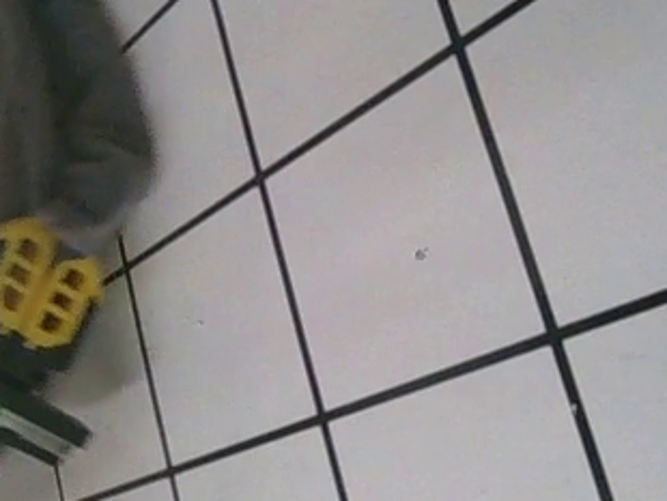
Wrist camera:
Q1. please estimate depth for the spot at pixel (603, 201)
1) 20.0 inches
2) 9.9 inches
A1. 2) 9.9 inches

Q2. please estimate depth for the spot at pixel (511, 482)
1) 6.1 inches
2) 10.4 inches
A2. 2) 10.4 inches

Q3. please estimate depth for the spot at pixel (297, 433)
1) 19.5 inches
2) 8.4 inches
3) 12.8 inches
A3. 3) 12.8 inches

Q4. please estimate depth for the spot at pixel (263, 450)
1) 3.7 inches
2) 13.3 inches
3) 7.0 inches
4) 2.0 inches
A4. 2) 13.3 inches

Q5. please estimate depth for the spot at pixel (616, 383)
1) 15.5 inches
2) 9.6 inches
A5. 2) 9.6 inches

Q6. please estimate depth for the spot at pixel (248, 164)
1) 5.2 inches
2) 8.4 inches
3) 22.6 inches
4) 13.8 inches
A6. 4) 13.8 inches

